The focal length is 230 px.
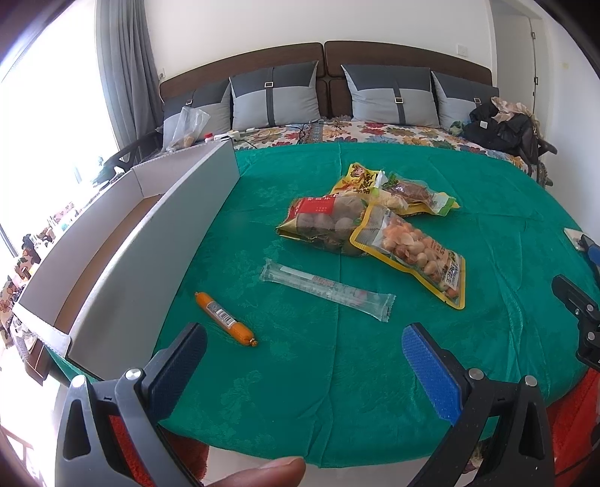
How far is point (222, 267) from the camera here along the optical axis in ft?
0.981

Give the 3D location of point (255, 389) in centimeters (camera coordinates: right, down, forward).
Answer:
(-4.2, 11.9, 18.1)

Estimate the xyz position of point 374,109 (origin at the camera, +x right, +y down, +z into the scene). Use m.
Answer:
(0.419, -0.863, 1.094)

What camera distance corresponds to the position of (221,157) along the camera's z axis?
40.1cm

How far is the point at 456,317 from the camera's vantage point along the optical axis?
20.1cm

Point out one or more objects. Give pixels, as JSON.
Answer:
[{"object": "window", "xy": [45, 124]}]

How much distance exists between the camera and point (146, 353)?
0.632ft

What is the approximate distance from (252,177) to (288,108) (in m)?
0.952

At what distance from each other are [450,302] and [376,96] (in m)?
1.329

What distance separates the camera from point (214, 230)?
0.364 meters

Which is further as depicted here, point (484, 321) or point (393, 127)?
point (393, 127)

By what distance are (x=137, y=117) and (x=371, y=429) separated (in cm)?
210.7

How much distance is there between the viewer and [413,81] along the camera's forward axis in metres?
0.980

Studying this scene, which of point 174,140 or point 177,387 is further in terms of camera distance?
point 174,140

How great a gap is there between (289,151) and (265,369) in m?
0.578

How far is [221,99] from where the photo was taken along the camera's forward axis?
1186mm

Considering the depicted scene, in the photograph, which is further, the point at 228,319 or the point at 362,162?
the point at 362,162

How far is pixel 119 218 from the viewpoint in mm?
436
